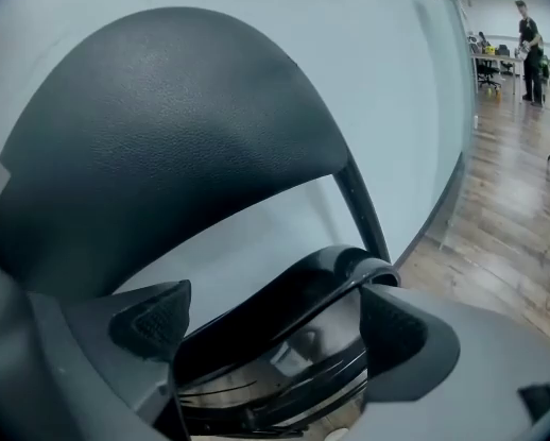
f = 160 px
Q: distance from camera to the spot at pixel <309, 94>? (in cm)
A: 9.0
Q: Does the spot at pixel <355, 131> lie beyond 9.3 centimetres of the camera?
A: Yes
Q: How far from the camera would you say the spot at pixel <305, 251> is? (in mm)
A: 257
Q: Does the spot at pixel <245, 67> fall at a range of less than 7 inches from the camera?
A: Yes
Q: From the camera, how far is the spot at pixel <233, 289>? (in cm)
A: 22.1
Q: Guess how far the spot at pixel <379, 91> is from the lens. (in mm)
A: 188
